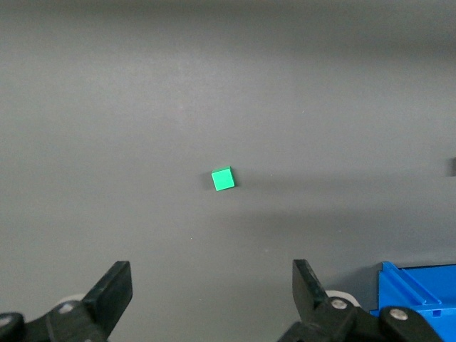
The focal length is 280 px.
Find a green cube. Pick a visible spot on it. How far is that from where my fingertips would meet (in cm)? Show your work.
Where the fingertips would meet: at (212, 278), depth ≈ 16.4 cm
Green cube: at (222, 176), depth ≈ 51.7 cm
Forward = object depth − fingertip depth = 51.7 − 16.4 = 35.3 cm
Right of the fingertips ≈ -0.4 cm
Down from the fingertips ≈ -5.8 cm
Distance = √(forward² + right² + down²) = √(35.3² + (-0.4)² + (-5.8)²) = 35.8 cm
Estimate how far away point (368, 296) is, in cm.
58.8
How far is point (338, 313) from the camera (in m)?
0.10
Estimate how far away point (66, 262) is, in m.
0.58
